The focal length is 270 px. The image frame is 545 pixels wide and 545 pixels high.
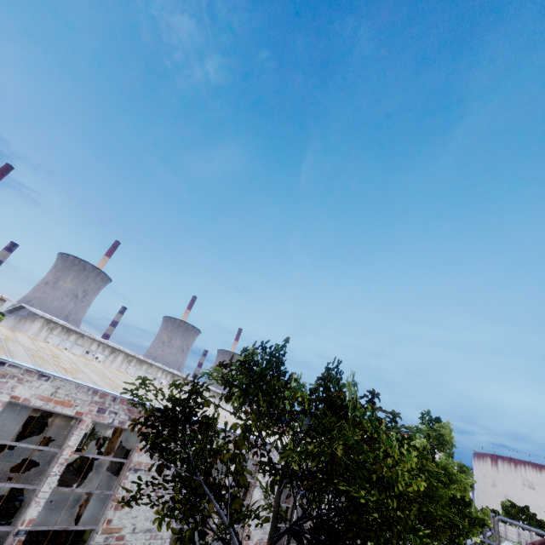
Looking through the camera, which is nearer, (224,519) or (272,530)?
(224,519)

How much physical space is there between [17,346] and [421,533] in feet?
36.8

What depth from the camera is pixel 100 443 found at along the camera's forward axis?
16.6 metres

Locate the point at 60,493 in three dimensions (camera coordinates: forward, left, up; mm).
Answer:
(13008, 10101, -10549)

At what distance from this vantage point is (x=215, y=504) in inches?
201

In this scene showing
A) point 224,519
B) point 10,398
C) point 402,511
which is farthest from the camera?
point 10,398

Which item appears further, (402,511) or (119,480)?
(119,480)

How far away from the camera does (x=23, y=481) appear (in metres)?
12.7

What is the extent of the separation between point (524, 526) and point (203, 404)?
71578 millimetres

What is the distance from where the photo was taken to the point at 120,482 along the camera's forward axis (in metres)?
7.87

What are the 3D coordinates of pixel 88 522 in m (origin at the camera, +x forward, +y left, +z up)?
(9.60, 6.50, -8.81)

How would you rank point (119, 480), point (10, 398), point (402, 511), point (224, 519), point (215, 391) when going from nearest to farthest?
point (402, 511)
point (224, 519)
point (10, 398)
point (119, 480)
point (215, 391)

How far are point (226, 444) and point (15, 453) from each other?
17119 millimetres

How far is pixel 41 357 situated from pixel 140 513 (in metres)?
5.51

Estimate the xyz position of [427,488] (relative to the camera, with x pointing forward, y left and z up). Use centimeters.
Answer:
(1145, -650, -907)

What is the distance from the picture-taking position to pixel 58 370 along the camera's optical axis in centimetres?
729

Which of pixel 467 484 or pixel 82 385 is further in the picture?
pixel 467 484

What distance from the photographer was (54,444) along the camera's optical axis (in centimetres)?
1370

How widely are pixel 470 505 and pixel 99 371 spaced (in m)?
33.1

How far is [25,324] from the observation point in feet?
83.4

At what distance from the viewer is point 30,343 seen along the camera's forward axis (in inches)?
370

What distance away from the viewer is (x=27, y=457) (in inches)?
591

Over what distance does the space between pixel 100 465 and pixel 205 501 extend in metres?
7.25
